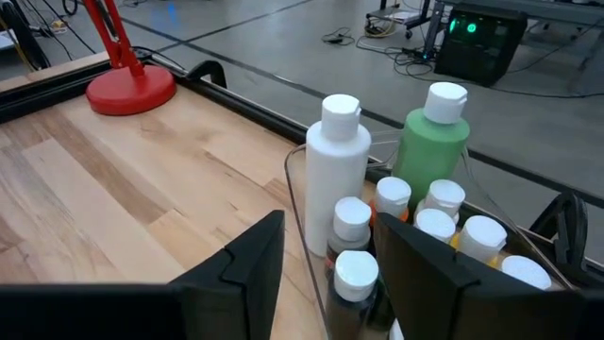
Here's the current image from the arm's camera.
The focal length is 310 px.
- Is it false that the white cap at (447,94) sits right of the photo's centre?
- no
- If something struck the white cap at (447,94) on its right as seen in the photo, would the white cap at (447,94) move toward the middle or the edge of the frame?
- the middle
